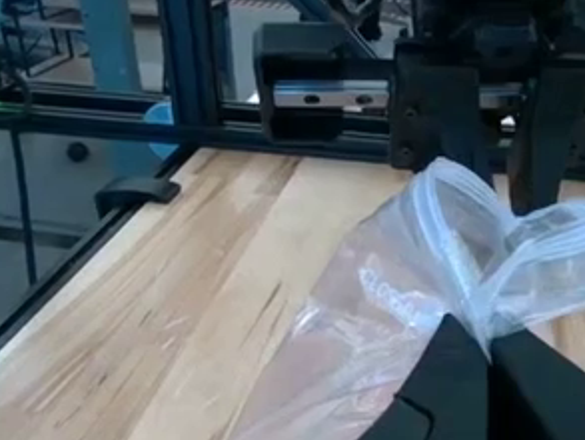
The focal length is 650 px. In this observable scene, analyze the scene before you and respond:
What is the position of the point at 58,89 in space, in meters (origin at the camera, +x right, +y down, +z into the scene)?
(-0.228, -0.130, 0.710)

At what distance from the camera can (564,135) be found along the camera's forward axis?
8.81 inches

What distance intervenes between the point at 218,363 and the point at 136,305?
0.078 metres

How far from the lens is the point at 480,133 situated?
23.2cm

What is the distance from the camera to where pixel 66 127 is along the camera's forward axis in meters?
0.664

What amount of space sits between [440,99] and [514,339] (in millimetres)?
157

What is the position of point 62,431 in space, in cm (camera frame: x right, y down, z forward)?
(-10.6, 10.0, 33.0)

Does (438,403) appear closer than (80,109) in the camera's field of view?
Yes

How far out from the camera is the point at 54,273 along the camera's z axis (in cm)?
45.2

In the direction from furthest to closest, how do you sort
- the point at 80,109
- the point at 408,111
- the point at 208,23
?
1. the point at 80,109
2. the point at 208,23
3. the point at 408,111

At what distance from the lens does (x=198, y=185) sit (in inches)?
21.89

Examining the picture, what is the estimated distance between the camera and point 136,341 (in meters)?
0.385

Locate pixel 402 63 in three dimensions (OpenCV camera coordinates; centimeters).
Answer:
(4.0, -5.6, 23.1)

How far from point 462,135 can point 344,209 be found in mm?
283

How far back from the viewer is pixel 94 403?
344 millimetres

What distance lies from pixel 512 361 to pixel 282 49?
17.5 cm

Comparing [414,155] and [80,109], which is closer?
[414,155]

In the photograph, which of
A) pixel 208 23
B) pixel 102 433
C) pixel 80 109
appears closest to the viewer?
pixel 102 433

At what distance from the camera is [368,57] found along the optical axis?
9.58 inches

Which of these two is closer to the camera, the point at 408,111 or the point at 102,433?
the point at 408,111

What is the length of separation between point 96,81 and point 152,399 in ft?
3.775

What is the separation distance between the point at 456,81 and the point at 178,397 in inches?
8.44

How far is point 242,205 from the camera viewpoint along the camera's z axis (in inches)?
20.54
